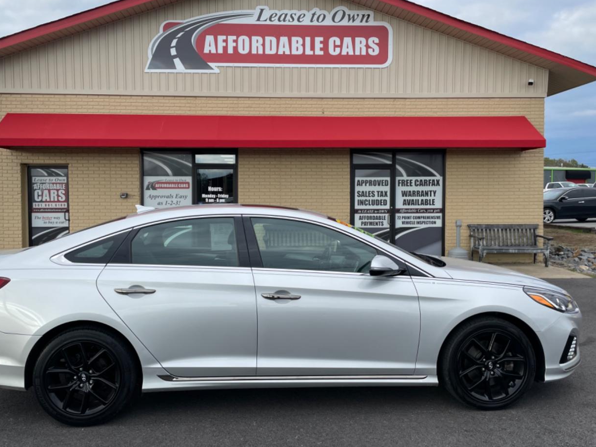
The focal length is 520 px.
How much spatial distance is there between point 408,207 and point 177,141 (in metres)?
5.04

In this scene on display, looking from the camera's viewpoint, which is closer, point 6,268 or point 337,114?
point 6,268

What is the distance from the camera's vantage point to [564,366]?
4072 mm

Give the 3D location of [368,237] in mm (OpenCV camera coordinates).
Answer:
(541, 110, 4068)

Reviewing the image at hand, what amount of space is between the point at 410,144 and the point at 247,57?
150 inches

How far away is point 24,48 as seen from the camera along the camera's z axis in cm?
1027

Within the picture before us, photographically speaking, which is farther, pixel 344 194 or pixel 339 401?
pixel 344 194

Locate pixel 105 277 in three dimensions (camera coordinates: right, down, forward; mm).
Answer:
(-1373, 384, 3699)

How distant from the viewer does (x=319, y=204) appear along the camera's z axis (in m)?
11.0

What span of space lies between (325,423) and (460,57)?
9.42 m

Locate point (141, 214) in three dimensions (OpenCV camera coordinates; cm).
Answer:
(-124, -7, 411)

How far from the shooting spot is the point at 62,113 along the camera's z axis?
34.4 ft

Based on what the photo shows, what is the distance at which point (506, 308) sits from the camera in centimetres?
393

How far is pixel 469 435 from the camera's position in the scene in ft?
11.9

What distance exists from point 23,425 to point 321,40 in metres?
9.29

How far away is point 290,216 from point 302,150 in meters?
6.96

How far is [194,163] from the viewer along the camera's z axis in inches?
425

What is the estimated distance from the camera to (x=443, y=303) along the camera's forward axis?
12.8ft

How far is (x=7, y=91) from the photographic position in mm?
10352

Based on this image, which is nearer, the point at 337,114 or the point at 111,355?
the point at 111,355

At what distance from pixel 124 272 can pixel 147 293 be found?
0.25 m
